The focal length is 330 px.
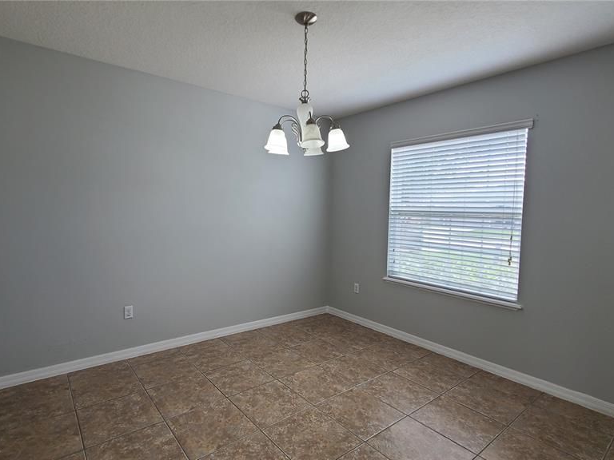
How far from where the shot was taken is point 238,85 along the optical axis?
10.6ft

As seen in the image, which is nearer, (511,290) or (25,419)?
(25,419)

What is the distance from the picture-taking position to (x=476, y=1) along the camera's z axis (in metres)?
1.94

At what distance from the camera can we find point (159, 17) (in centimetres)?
207

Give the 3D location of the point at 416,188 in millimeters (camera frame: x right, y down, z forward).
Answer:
(1129, -439, 3553)

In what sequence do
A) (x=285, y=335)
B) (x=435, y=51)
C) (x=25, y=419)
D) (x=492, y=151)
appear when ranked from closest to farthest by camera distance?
(x=25, y=419) → (x=435, y=51) → (x=492, y=151) → (x=285, y=335)

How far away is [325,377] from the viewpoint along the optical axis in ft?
9.16

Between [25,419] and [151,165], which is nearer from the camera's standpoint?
[25,419]

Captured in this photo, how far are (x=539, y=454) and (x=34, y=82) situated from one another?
4209mm

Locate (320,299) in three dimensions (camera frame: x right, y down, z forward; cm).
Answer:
(17, 95, 453)

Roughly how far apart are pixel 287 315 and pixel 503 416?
2.41 metres

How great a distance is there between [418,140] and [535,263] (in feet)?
5.05

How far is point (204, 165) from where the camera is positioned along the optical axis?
336 centimetres

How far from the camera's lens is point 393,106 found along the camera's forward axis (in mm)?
3747

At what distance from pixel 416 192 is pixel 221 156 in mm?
2074

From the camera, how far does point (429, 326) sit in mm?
3440

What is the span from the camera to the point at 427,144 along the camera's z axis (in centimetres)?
344

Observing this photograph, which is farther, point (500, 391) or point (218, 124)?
point (218, 124)

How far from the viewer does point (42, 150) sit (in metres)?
2.50

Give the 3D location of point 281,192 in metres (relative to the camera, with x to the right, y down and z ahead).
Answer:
(-0.31, -0.45, 4.00)

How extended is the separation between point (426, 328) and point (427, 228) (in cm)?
103

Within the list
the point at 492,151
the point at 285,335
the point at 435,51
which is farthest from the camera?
the point at 285,335

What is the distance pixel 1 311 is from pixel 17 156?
1174 mm
